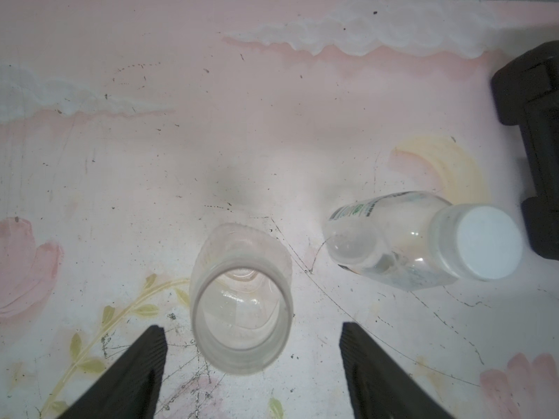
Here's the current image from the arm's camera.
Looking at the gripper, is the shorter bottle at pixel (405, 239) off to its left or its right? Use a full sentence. The shorter bottle at pixel (405, 239) lies to the gripper's right.
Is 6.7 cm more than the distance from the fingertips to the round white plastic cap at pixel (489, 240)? No.
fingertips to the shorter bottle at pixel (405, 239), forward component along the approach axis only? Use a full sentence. The forward distance from the fingertips along the approach axis to the shorter bottle at pixel (405, 239) is 6.6 cm.
